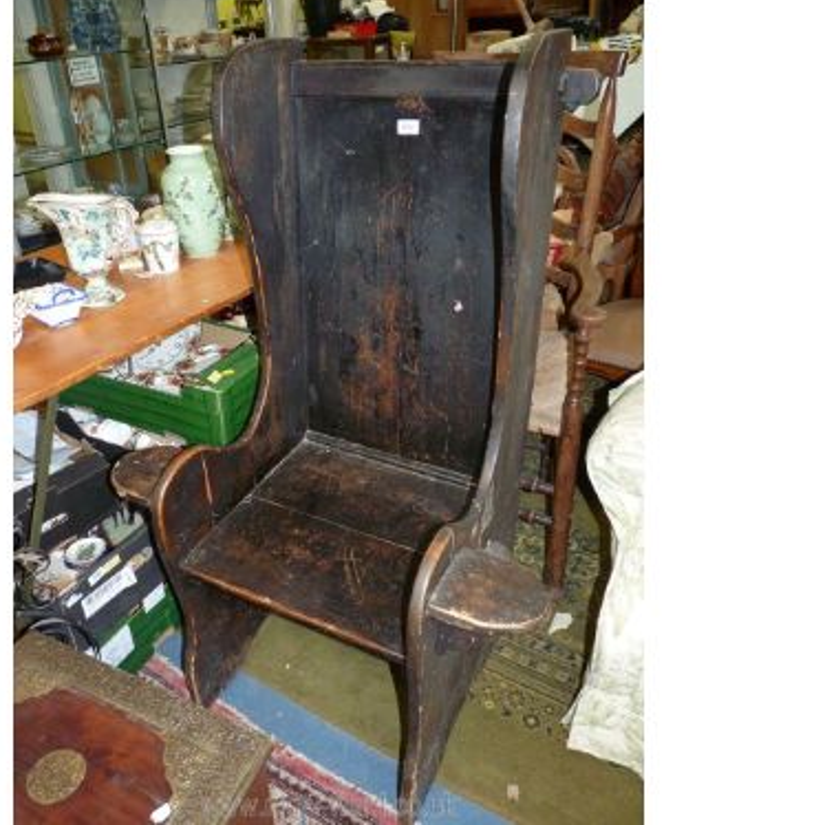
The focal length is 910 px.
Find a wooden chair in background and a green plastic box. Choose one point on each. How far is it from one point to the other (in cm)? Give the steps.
Wooden chair in background: at (568, 303), depth: about 187.9 cm
Green plastic box: at (193, 402), depth: about 188.0 cm
Gap in the image plane: about 80.3 cm
Depth gap = 188.0 - 187.9 = 0.1 cm
Distance = sqrt(gap in the image plane^2 + depth gap^2) = sqrt(80.3^2 + 0.1^2) = 80.3 cm
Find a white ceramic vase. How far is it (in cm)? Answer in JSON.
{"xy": [193, 201], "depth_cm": 185.8}
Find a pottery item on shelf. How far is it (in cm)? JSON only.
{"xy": [91, 237], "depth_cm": 180.7}
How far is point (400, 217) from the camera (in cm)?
156.6
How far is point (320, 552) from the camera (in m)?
1.591
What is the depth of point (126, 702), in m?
1.409
